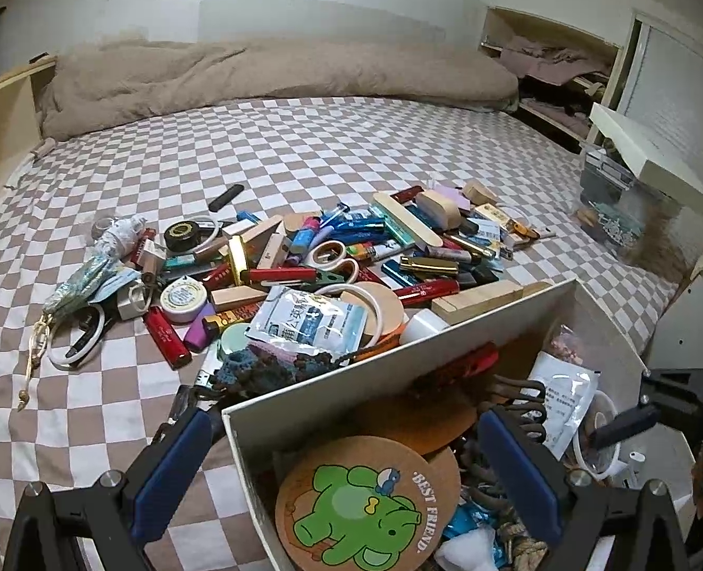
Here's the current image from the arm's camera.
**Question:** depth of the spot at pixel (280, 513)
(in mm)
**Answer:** Roughly 142 mm

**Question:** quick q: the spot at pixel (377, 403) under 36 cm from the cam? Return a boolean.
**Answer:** True

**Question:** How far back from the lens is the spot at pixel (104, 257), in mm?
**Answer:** Roughly 280 mm

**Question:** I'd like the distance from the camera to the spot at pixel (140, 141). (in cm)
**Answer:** Roughly 62.5 cm

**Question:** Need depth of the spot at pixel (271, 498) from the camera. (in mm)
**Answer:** Roughly 155 mm

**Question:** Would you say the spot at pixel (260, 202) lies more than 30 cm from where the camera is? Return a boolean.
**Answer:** True

